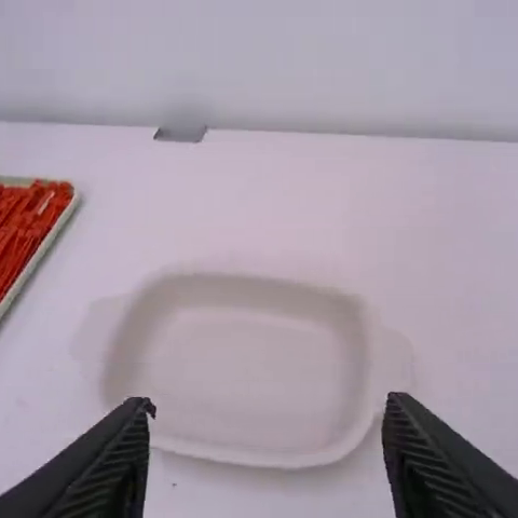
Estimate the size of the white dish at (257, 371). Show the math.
Actual size: about 20.0 cm
Edges: (112, 354), (397, 388)
Apparent size = sqrt((397 - 112)^2 + (388 - 354)^2) = 287 px
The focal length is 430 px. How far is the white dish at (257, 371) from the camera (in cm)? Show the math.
Distance from the camera = focal length * actual size / apparent size = 430 * 20.0 / 287 = 30.0 cm
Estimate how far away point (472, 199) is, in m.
0.44
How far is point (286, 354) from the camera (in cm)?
33.3
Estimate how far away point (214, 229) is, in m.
0.43
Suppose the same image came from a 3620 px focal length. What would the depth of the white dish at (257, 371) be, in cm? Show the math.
Distance from the camera = focal length * actual size / apparent size = 3620 * 20.0 / 287 = 252.3 cm
